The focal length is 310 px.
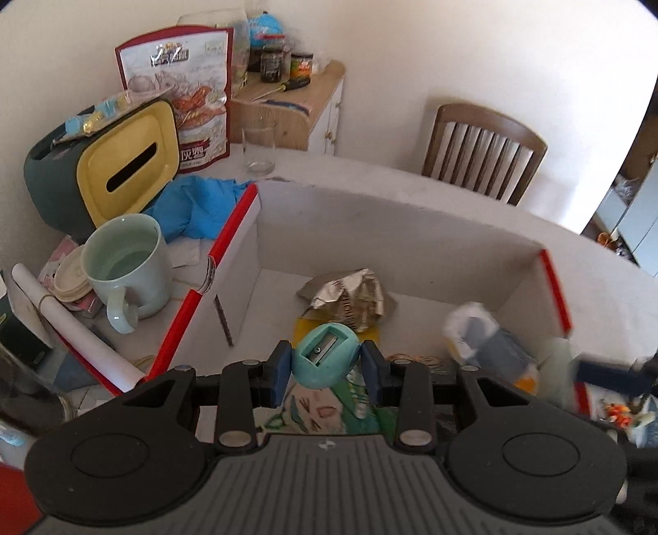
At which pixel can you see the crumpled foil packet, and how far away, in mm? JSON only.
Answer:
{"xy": [350, 296], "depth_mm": 236}

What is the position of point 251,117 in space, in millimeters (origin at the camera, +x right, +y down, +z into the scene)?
(-131, -274, 480)

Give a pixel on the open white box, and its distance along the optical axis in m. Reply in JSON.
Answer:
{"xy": [370, 231], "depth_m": 0.270}

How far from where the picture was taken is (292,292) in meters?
0.308

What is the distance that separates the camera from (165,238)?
0.320 meters

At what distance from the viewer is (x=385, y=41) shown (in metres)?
0.790

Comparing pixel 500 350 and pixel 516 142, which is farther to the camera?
pixel 516 142

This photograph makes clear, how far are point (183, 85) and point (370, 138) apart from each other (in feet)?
2.816

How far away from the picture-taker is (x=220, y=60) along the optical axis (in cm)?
33.4

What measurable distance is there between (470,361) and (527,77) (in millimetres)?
1113

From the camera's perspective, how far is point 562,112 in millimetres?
790

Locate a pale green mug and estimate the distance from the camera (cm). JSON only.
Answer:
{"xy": [128, 264], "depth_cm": 27.3}

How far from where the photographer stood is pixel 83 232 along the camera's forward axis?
0.271 m

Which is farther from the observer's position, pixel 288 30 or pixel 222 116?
pixel 288 30

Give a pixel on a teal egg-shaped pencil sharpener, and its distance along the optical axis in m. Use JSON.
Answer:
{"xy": [325, 350], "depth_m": 0.136}

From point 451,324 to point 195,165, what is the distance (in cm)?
42.4

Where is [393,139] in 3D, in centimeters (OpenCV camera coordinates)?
(25.3, -50.6, 106.3)

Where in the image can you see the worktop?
(596, 272)

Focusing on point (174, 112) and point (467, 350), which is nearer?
point (467, 350)

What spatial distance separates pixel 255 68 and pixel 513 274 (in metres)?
0.880

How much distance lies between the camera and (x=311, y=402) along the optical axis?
0.646ft

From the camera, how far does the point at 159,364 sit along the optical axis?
13.8 cm
